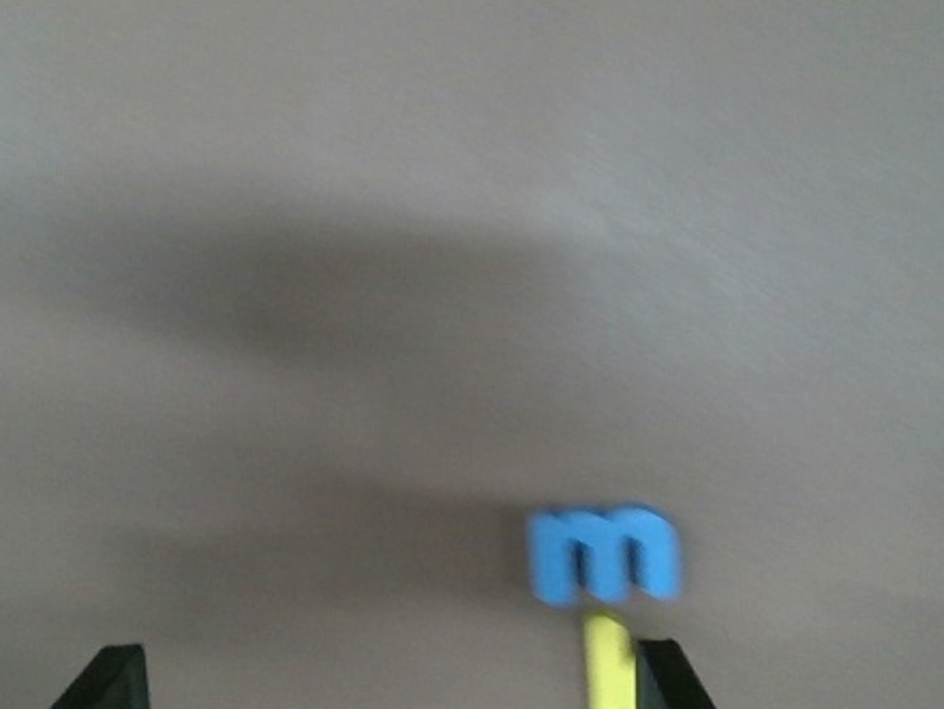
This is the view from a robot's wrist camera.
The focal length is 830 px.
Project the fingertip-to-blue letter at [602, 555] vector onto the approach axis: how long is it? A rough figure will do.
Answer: roughly 0.05 meters
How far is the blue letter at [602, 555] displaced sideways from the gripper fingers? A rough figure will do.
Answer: right: 0.05 meters
